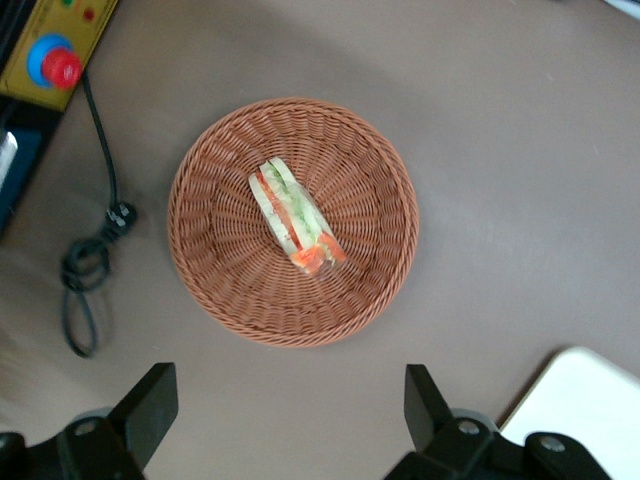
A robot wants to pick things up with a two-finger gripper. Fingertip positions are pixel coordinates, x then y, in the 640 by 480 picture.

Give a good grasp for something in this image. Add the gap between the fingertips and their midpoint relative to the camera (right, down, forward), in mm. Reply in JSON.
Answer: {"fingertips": [[84, 221], [126, 256]], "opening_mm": 71, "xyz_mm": [-288, -9, 512]}

